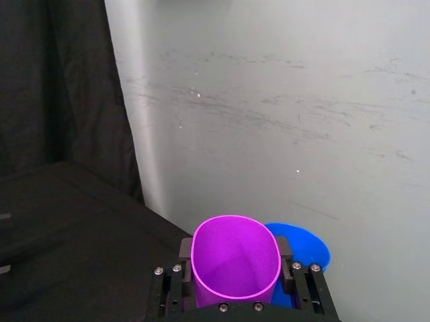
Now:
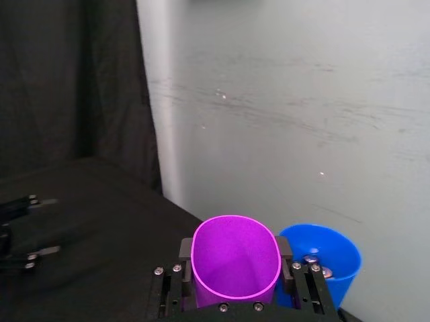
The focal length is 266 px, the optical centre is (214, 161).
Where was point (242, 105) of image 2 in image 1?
[217, 104]
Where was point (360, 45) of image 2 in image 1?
[329, 41]
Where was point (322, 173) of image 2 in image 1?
[297, 171]
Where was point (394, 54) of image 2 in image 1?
[362, 49]
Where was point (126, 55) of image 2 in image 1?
[96, 54]
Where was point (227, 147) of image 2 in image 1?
[204, 146]
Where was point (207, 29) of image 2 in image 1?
[179, 26]
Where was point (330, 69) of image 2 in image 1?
[301, 66]
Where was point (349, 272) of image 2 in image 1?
hidden
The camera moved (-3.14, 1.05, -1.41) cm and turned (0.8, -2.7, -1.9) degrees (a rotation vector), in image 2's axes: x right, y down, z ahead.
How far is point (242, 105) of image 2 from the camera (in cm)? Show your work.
In image 1: (217, 104)
Lens distortion: small
With the camera's turn undone = (217, 104) rotated by (-0.8, 2.7, 1.9) degrees = (231, 108)
Parallax in x = 231 - 242 = -11 px
Pixels from centre = 231 - 214 = 17 px
Depth = (focal length · move right - pixels from centre · move ahead) / parallax = (266 · (-3.14) - 17 · (-1.41)) / (-11) = (-835.24 - (-23.97)) / (-11) = -811.27 / (-11) = 73.8 cm
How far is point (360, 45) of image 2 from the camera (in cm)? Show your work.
In image 1: (329, 41)
Lens distortion: small
With the camera's turn undone = (329, 41) rotated by (-0.8, 2.7, 1.9) degrees = (347, 47)
Parallax in x = 347 - 360 = -13 px
Pixels from centre = 347 - 214 = 133 px
Depth = (focal length · move right - pixels from centre · move ahead) / parallax = (266 · (-3.14) - 133 · (-1.41)) / (-13) = (-835.24 - (-187.53)) / (-13) = -647.71 / (-13) = 49.8 cm
